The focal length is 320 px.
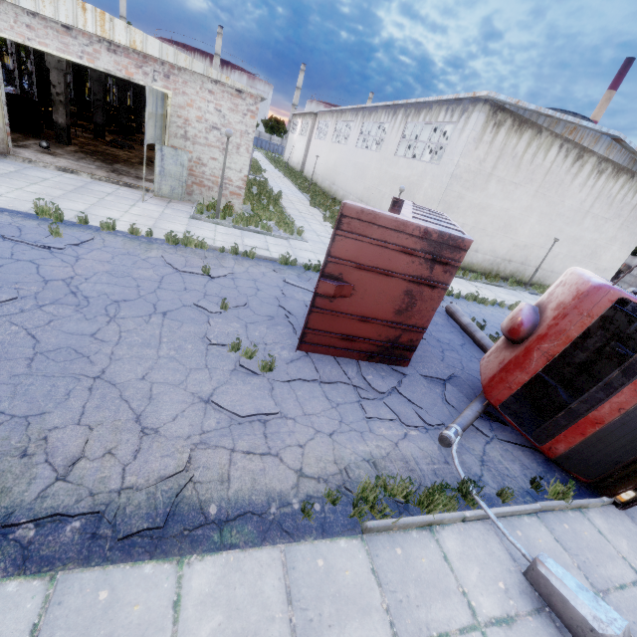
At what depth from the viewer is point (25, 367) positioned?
175 inches

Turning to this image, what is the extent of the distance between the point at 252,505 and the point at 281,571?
29.2 inches

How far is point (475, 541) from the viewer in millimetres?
4152

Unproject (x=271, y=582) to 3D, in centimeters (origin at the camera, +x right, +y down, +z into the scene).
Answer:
(-47, 260, 314)

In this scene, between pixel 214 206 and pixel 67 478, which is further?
pixel 214 206

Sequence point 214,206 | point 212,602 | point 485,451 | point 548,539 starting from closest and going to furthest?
point 212,602 → point 548,539 → point 485,451 → point 214,206

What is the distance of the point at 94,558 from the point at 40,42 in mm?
16604

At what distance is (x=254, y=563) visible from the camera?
3.23 m

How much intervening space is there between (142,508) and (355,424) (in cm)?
321

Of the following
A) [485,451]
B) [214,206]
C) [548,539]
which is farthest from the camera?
[214,206]

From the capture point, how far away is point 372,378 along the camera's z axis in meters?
6.53

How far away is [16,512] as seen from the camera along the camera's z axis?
9.82 feet

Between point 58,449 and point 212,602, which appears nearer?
point 212,602

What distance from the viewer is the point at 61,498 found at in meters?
3.22

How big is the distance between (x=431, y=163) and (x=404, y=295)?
14.9 m

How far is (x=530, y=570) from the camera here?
12.3 feet

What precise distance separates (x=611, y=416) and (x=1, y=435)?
329 inches

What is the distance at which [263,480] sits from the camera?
159 inches

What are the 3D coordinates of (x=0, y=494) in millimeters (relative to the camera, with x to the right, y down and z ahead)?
(-3120, 1724, 3125)

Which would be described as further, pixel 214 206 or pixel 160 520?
pixel 214 206

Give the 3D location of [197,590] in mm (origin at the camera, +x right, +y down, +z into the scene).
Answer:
(-1111, 2501, 2926)

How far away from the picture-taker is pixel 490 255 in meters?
19.4

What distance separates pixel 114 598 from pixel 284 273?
8.66m
